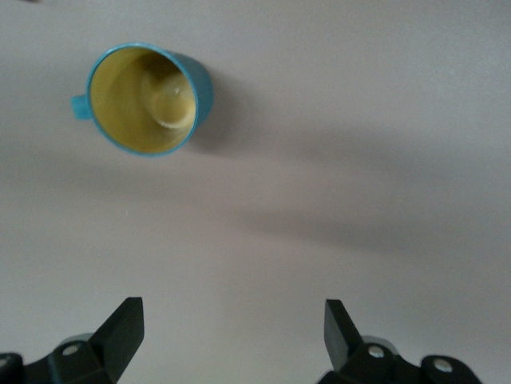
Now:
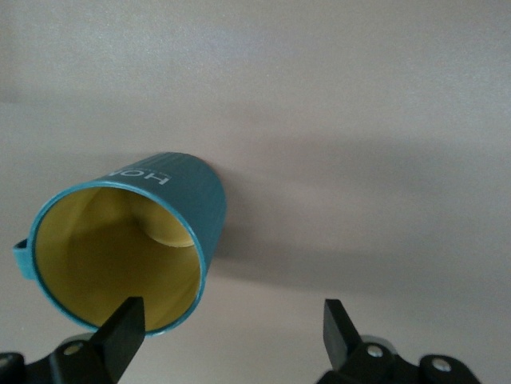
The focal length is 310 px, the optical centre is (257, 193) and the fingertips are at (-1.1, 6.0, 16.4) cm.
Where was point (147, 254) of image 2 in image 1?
[150, 123]
